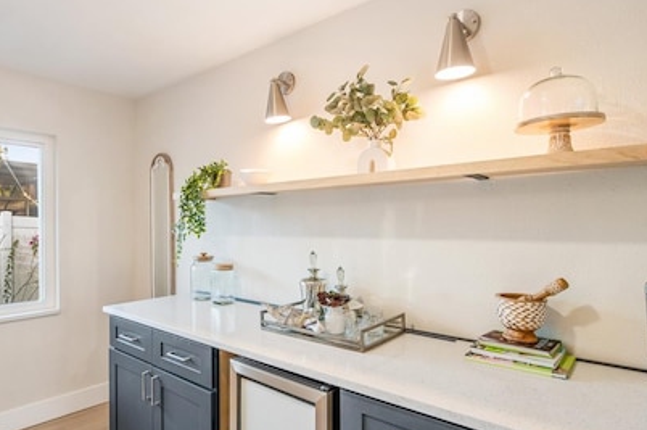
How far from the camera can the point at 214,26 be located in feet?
7.29

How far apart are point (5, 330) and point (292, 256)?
2.08 meters

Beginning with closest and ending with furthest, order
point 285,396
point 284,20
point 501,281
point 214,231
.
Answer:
1. point 285,396
2. point 501,281
3. point 284,20
4. point 214,231

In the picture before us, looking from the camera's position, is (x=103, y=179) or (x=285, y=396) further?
(x=103, y=179)

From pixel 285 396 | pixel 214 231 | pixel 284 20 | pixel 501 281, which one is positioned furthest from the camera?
pixel 214 231

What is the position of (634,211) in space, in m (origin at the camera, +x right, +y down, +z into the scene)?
(0.98, -0.01, 1.50)

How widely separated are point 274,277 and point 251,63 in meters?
1.32

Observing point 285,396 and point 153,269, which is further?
point 153,269

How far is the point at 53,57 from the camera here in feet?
8.11

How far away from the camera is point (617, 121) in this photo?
1.55 m

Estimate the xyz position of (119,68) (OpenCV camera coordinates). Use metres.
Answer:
(-1.41, -1.00, 2.72)

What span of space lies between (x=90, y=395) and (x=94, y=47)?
255cm

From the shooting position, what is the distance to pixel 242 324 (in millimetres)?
1968

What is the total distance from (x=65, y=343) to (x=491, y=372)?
2.91 meters

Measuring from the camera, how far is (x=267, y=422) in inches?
59.6

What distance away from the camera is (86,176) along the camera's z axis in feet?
10.0

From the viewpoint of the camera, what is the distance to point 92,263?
3.08 meters

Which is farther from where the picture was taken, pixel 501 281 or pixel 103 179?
pixel 103 179

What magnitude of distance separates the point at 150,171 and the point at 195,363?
6.48ft

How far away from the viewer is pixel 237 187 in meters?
2.25

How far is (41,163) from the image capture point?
2.84m

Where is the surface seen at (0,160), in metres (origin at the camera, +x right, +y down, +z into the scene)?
(-2.28, -0.39, 2.66)

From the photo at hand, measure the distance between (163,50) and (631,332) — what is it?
261 centimetres
